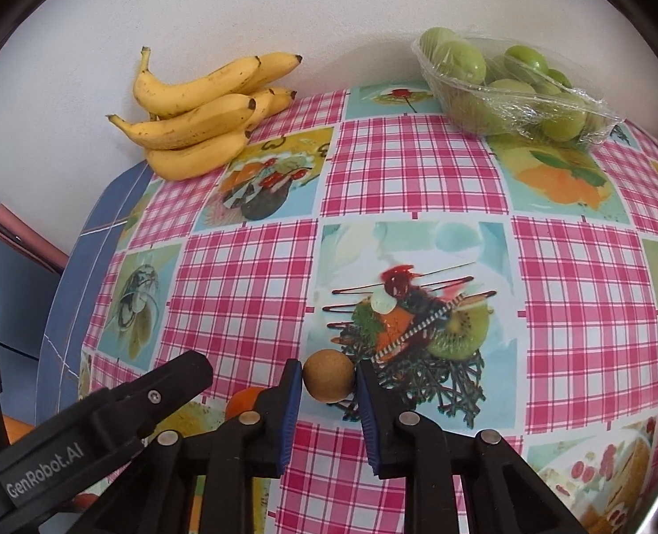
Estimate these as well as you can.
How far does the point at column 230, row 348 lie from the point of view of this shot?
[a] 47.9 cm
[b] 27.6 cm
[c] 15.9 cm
c
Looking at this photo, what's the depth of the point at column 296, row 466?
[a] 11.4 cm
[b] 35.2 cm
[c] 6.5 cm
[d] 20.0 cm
a
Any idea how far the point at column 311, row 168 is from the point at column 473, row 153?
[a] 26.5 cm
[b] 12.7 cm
b
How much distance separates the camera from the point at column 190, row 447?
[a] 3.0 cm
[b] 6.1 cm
b
